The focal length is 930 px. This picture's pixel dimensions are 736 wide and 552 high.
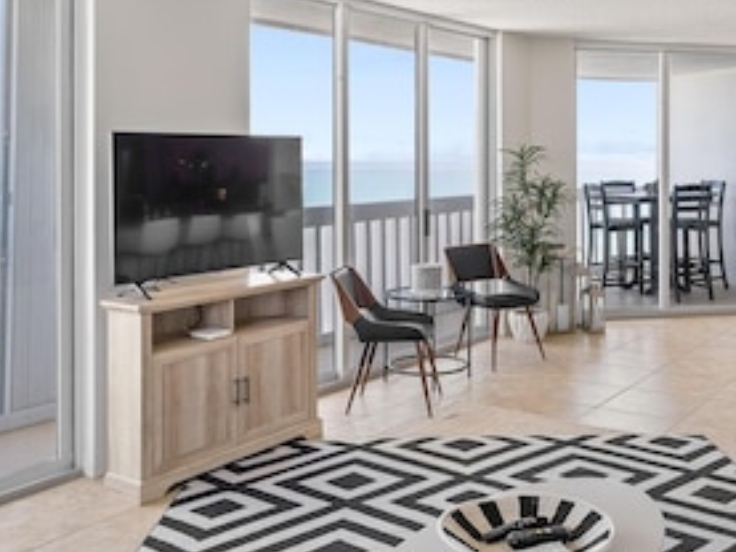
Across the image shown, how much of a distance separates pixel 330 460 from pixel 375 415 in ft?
2.67

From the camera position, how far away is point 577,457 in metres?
4.21

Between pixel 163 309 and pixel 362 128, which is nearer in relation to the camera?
pixel 163 309

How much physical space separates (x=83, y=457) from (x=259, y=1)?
103 inches

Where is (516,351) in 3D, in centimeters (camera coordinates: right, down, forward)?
(108, 54, 664)

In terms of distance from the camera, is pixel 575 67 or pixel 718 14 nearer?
pixel 718 14

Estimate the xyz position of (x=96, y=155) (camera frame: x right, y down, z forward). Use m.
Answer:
(-1.16, -0.54, 4.21)

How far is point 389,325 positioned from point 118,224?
1582 mm

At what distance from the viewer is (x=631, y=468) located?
402 centimetres

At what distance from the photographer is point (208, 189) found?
14.5 feet

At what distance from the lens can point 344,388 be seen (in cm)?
577

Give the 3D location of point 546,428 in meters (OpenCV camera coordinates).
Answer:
(0.91, 0.77, 4.69)

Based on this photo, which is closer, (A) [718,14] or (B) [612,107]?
(A) [718,14]

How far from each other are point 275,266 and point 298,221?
0.26m

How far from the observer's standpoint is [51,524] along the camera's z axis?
3792mm

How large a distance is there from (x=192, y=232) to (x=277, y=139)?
0.70 meters

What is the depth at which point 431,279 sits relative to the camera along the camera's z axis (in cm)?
573

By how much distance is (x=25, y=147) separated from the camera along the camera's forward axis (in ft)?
15.1

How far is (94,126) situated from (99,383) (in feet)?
3.69

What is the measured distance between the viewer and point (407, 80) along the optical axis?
20.7 feet

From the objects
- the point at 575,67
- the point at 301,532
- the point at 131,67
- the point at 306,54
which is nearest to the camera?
the point at 301,532

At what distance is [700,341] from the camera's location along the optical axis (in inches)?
267

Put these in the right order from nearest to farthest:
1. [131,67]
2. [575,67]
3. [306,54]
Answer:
[131,67], [306,54], [575,67]
